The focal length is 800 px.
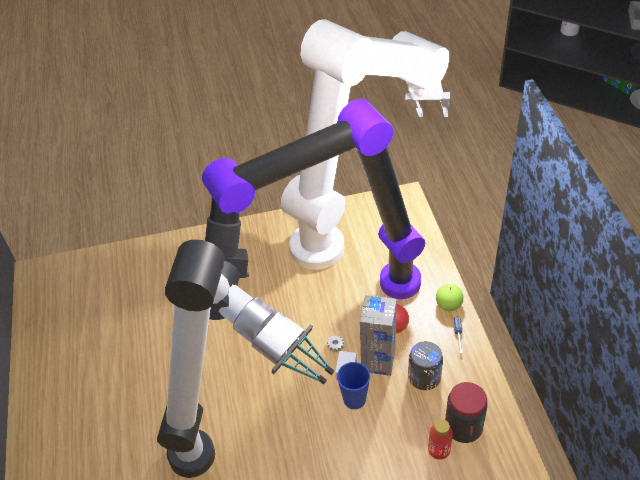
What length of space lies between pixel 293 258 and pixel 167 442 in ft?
2.078

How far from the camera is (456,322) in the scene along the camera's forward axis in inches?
74.42

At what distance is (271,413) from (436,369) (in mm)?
377

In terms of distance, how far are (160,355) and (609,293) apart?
1.054 m

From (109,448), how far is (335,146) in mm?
824

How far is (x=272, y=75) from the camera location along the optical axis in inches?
142.45

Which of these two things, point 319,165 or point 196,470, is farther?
point 319,165

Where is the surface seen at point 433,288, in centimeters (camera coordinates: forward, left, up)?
(198.5, -28.1, -12.0)

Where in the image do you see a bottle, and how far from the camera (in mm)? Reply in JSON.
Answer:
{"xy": [440, 440], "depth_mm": 1628}

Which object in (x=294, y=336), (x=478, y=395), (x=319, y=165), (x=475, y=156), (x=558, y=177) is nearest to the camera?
(x=294, y=336)

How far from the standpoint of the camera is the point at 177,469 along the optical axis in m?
1.667

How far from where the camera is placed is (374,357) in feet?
5.843

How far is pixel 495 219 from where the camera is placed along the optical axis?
295.8cm

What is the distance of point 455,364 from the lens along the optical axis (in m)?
1.836

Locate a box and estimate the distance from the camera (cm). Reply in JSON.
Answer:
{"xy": [378, 334], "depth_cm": 171.2}

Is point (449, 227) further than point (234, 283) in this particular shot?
Yes

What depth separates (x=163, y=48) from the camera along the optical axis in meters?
3.807

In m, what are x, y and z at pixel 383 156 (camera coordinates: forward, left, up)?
(1.601, -0.127, 0.167)

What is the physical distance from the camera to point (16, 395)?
184.6cm
